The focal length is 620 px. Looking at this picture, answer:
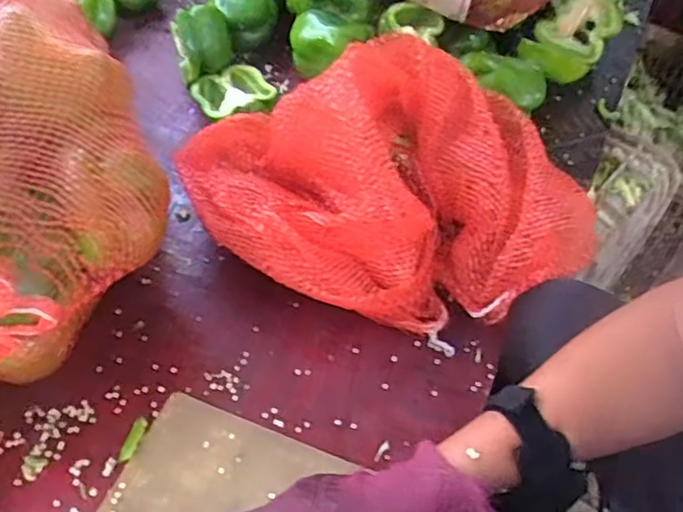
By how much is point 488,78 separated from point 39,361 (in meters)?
0.512

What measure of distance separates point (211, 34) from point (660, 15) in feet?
2.419

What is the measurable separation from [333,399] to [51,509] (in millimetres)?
228

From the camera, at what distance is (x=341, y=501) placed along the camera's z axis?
371 mm

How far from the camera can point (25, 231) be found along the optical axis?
40.7 centimetres

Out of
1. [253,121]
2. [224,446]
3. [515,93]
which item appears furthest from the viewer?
[515,93]

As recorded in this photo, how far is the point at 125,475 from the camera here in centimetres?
47.8

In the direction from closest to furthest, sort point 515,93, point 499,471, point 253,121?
1. point 499,471
2. point 253,121
3. point 515,93

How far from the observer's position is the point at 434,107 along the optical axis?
0.584 meters

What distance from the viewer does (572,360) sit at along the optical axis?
15.84 inches

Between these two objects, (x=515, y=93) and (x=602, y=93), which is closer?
(x=515, y=93)

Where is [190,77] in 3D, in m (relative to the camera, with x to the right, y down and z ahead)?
(-0.179, -0.213, 0.741)

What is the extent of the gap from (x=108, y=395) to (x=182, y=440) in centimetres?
7.7

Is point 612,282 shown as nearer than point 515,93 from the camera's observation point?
No

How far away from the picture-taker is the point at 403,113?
57.8 centimetres

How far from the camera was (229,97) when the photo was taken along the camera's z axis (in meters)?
0.717

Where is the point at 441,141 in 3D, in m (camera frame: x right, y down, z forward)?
(0.094, -0.108, 0.588)

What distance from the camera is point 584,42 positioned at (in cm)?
81.4

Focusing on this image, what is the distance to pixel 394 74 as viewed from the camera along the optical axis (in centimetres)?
56.8

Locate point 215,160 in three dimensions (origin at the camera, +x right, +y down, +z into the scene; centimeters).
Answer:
(-12.3, -9.3, 60.7)

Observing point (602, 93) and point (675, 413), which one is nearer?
point (675, 413)

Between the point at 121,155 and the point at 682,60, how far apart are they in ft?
3.186

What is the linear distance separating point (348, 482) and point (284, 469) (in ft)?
0.370
